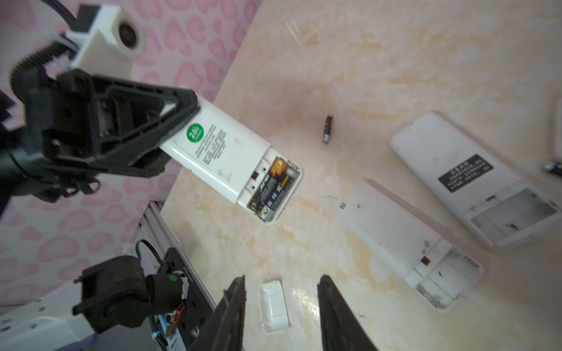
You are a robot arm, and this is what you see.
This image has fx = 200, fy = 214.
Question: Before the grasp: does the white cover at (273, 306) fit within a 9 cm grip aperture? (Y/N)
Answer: Y

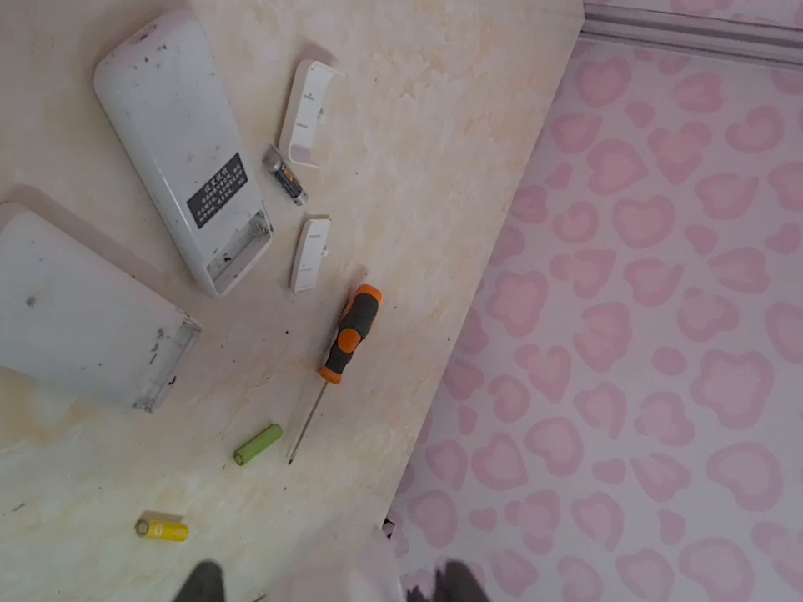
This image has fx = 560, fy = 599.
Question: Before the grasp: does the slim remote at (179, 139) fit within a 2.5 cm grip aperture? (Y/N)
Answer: N

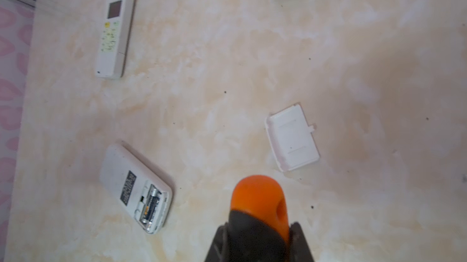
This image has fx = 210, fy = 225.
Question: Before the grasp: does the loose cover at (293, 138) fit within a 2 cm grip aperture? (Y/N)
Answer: N

